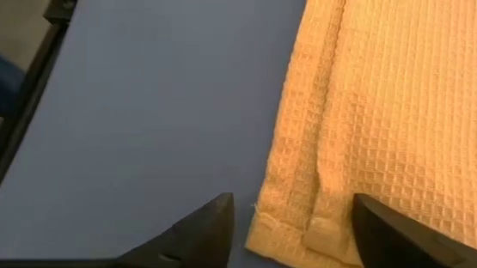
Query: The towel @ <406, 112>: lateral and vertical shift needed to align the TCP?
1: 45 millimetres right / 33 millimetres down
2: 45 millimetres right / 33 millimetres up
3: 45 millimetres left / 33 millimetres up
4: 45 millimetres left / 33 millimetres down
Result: 2: 45 millimetres right / 33 millimetres up
